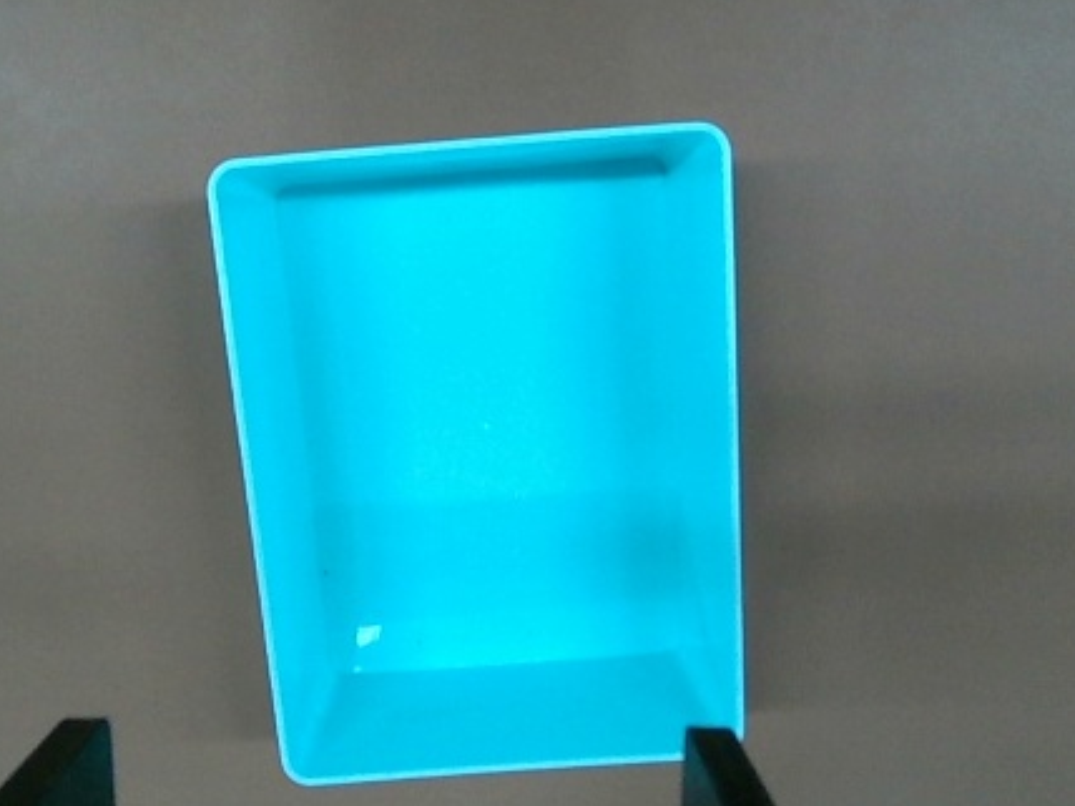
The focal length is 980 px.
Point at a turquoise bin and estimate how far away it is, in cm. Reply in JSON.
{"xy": [478, 327], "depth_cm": 55.0}
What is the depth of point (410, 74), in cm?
53.0
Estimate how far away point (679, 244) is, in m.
0.521
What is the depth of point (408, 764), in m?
0.500
